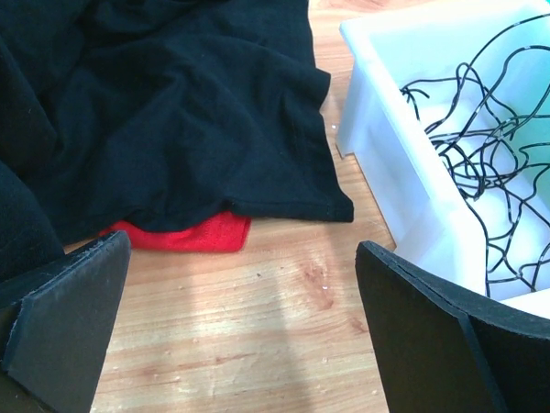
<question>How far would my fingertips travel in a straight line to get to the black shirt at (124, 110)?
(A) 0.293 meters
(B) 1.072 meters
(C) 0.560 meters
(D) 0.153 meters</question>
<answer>D</answer>
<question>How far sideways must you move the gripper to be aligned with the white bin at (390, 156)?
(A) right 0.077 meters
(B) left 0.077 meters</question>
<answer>A</answer>
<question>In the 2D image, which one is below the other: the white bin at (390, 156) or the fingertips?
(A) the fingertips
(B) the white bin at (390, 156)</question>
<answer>A</answer>
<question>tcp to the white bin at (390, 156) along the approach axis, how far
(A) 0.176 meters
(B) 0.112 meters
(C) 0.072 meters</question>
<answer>C</answer>
